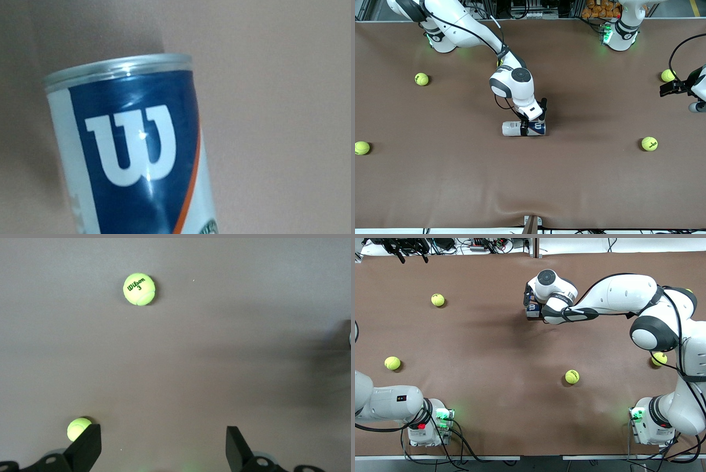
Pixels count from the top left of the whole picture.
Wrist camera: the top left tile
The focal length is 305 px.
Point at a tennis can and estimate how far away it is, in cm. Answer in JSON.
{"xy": [139, 200], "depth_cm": 12.0}
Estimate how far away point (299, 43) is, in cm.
22.4
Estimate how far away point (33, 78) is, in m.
0.180
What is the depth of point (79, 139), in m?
0.121
